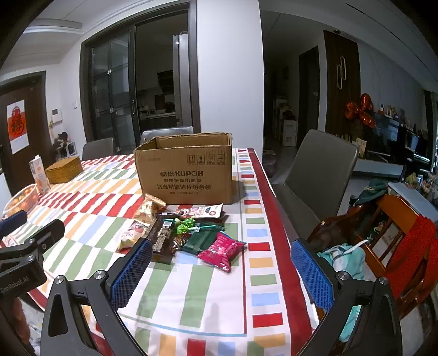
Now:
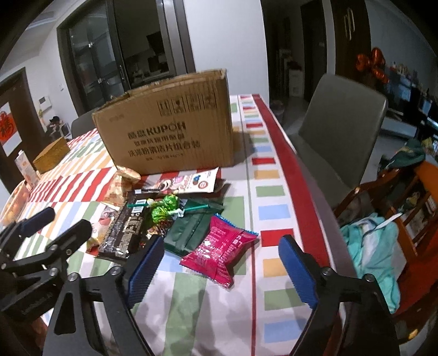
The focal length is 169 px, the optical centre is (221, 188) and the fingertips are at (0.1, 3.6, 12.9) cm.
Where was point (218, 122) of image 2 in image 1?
[225, 174]
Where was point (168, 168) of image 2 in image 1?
[185, 201]
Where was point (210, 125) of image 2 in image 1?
[219, 175]
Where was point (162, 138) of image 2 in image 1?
[185, 179]
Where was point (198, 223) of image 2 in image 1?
[208, 236]
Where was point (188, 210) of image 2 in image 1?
[202, 227]
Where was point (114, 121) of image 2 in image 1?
[151, 161]
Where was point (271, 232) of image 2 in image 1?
[254, 243]
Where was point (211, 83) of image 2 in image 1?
[223, 148]
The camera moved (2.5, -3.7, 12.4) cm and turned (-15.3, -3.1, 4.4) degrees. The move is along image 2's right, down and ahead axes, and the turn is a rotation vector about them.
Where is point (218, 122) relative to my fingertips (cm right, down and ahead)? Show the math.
Match in image 1: (225, 174)
Lens distortion: too large to triangulate
Depth ≈ 22.2 cm
Right of the camera ≈ -0.4 cm
Down from the camera ≈ -9.2 cm
From the fingertips = (right, down, depth) − fingertips = (-0.4, -9.2, 22.2) − (0.1, 3.6, 12.9) = (-0.5, -12.8, 9.3) cm
Between the fingers? no
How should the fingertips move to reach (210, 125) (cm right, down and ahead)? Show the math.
Match in image 1: (219, 175)
Lens distortion: too large to triangulate
Depth ≈ 22.6 cm
Right of the camera ≈ -1.6 cm
Down from the camera ≈ -8.9 cm
From the fingertips = (right, down, depth) − fingertips = (-1.6, -8.9, 22.6) − (0.1, 3.6, 12.9) = (-1.7, -12.5, 9.7) cm
Between the fingers? no
